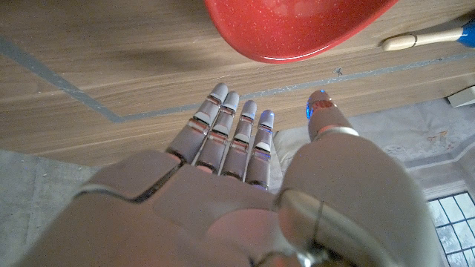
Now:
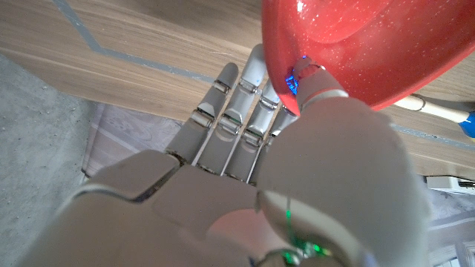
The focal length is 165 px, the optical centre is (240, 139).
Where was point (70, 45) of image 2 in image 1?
[95, 126]
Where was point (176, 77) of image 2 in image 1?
[186, 113]
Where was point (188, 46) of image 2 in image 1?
[191, 84]
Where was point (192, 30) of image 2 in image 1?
[191, 70]
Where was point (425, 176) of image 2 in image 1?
[446, 97]
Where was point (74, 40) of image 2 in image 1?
[98, 121]
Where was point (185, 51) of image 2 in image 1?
[189, 89]
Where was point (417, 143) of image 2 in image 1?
[424, 72]
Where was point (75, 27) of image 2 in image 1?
[97, 111]
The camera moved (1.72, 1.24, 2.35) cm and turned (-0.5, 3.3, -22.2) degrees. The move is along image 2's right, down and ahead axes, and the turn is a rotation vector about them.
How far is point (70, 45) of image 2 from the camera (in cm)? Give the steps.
Same point in image 1: (95, 126)
Lens distortion: small, but non-square pixels can throw off triangulation
Depth ≈ 26.5 cm
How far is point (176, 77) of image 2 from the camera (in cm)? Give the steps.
Same point in image 1: (186, 113)
Lens distortion: small, but non-square pixels can throw off triangulation
Depth ≈ 30.1 cm
